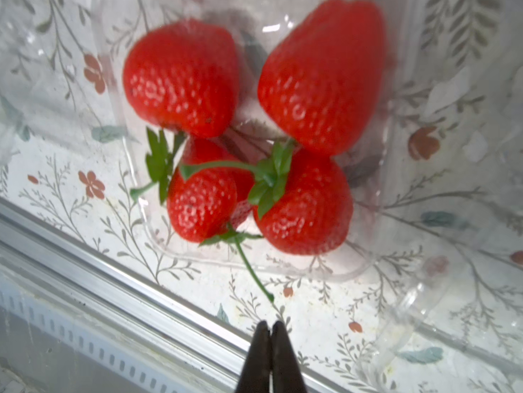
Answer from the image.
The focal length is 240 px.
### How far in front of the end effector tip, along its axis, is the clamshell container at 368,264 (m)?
0.035 m

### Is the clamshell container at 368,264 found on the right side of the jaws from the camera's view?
Yes

